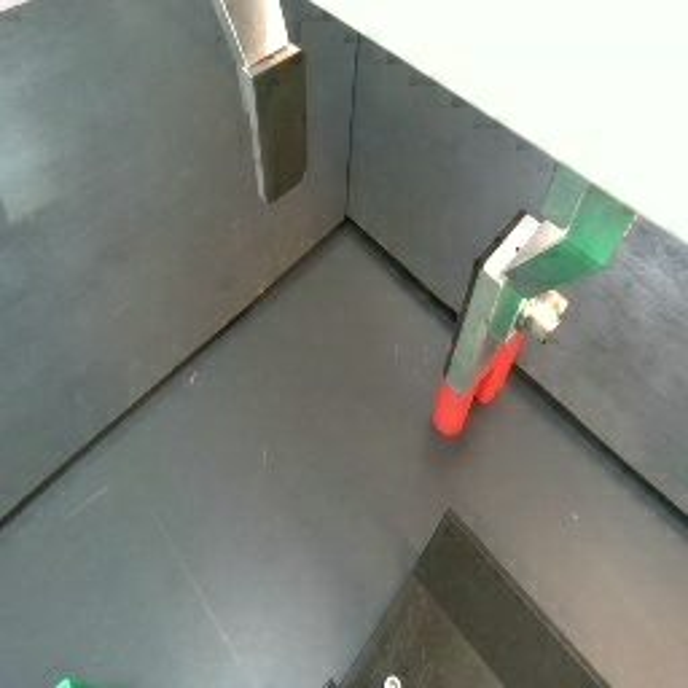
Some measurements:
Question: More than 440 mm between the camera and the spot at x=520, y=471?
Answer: no

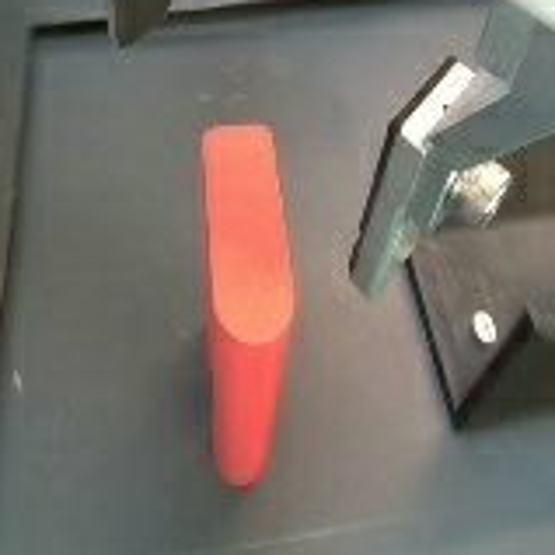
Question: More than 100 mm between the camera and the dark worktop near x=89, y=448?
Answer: yes

